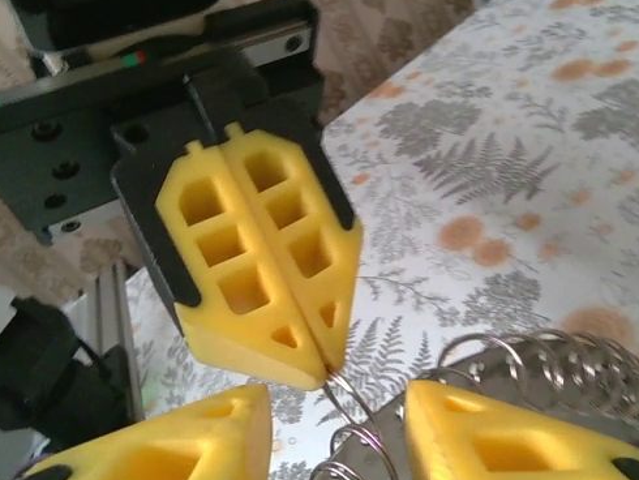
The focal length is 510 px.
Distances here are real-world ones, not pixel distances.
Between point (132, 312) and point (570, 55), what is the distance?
59.1 cm

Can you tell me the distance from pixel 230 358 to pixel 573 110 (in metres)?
0.460

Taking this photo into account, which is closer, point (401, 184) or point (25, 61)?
point (401, 184)

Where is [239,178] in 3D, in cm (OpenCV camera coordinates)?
(-2.0, -1.5, 12.5)

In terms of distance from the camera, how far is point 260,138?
0.129 meters

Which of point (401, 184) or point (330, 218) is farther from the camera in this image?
point (401, 184)

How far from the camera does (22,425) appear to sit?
428 mm

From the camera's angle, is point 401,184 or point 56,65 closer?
point 56,65

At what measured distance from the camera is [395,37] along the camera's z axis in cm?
80.1

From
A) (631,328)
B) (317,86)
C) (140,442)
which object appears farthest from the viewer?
(631,328)

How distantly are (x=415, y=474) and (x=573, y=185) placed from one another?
376 millimetres

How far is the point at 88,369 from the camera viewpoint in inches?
18.86

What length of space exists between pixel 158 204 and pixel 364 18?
29.14 inches

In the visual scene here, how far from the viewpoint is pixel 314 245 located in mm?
131

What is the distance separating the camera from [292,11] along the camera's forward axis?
0.502 ft

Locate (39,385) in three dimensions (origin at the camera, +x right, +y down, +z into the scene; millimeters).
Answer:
(-225, 117, 419)

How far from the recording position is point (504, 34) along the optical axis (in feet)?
2.148

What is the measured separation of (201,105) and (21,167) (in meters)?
0.048

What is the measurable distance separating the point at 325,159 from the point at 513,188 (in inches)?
13.80

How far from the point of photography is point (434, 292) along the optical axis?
403 millimetres

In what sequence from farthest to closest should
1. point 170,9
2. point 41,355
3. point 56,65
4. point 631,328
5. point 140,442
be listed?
point 41,355 > point 631,328 > point 56,65 > point 170,9 > point 140,442

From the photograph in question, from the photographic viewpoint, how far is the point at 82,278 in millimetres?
760

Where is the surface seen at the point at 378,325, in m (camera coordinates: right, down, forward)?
(0.047, 0.067, 0.409)
